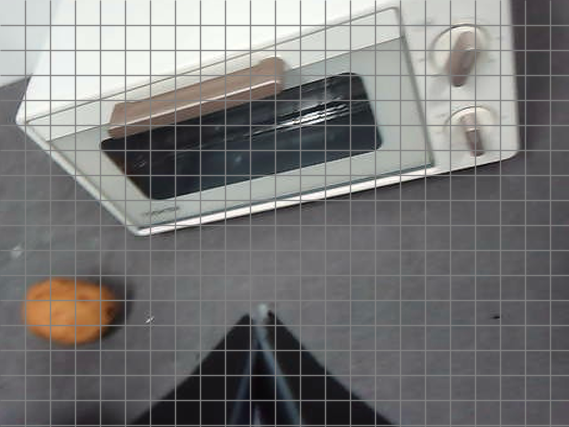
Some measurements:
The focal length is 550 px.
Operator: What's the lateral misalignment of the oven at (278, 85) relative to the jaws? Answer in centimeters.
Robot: 1.1 right
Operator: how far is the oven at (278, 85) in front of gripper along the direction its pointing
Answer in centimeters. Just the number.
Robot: 25.3
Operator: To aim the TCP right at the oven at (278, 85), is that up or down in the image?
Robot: up
